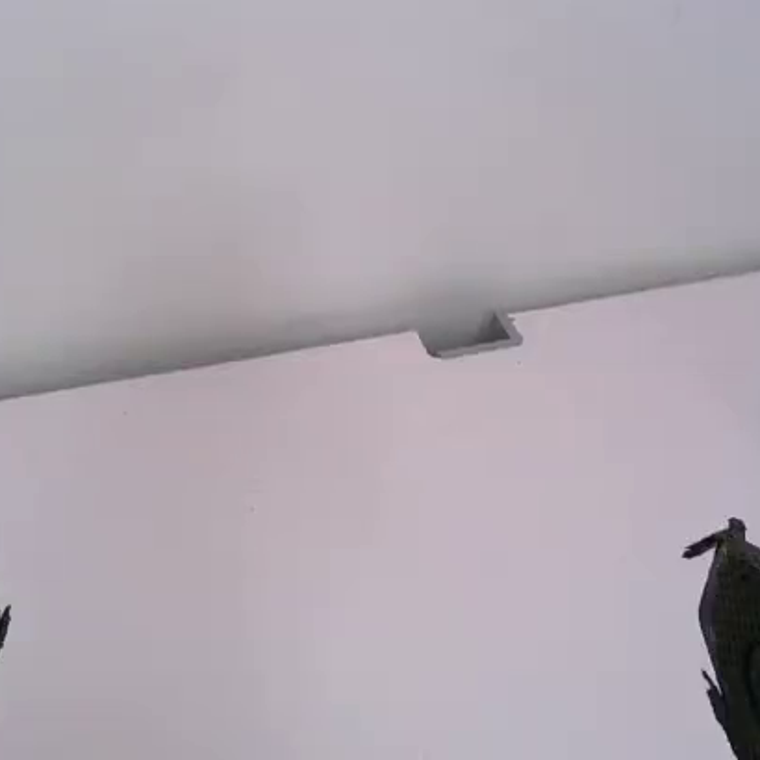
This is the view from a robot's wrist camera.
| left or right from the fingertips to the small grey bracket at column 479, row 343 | right |
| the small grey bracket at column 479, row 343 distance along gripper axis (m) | 0.394 |
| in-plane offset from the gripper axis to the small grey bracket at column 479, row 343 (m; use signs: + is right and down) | (0.096, 0.172) |
